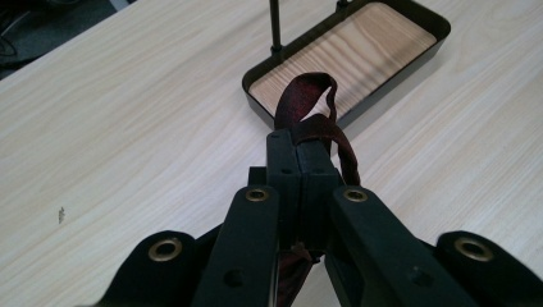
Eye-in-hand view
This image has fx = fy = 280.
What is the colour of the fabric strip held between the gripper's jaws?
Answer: Dark red
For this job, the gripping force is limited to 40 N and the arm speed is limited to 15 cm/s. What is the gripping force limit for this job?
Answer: The gripping force limit is 40 N.
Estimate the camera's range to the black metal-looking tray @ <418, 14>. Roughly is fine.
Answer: 295 millimetres
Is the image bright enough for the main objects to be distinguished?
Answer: Yes, the lighting is sufficient for the main objects to be distinguished.
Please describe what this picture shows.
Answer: A black gripper holds a looped strip of dark red fabric above a pale wood-grain surface, near a black-rimmed tray with a wooden base.
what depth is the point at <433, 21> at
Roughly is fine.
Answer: 285 millimetres
